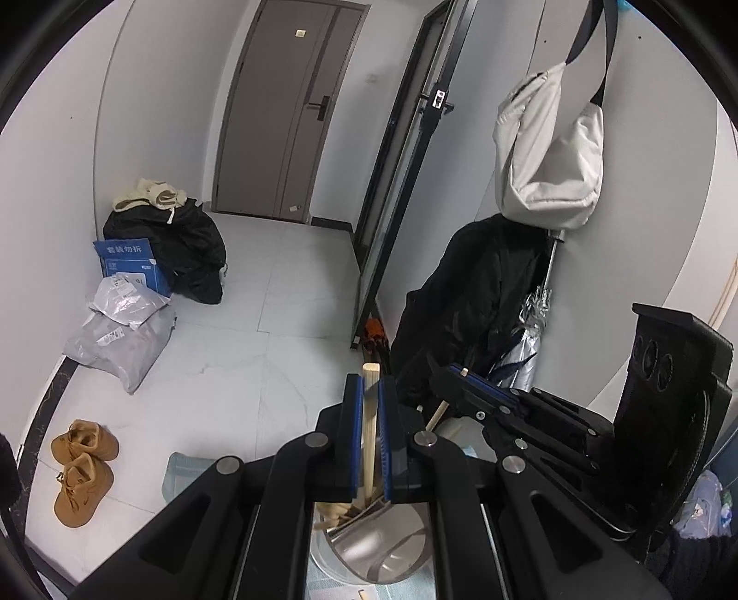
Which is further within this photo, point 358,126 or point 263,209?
point 263,209

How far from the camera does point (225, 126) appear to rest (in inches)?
65.58

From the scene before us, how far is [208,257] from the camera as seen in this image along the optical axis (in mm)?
1042

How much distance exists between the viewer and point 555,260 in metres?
0.43

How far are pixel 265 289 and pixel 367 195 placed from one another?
1.14m

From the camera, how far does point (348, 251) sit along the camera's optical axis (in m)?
2.04

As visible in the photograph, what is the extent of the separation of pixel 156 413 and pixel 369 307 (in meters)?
0.85

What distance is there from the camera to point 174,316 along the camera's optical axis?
96.1 cm

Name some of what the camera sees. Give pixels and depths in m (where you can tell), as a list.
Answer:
- shiny metal holder (369, 560)
- flat wooden chopstick (369, 417)
- black bag (184, 249): 0.933 m
- black coat (475, 295): 0.425 m
- blue box (131, 265): 0.817 m
- grey door (286, 115): 1.740 m

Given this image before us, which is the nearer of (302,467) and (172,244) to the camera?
(302,467)

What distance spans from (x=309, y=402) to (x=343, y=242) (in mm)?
1524

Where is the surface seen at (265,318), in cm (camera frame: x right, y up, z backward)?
(-45.2, -1.7, -120.0)

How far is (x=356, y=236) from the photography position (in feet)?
7.21

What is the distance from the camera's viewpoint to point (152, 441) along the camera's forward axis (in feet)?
1.93

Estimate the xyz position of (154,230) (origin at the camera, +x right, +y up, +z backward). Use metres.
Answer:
(-0.797, 0.315, -0.806)

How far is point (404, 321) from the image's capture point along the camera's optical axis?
2.349ft

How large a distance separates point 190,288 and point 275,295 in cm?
43.7
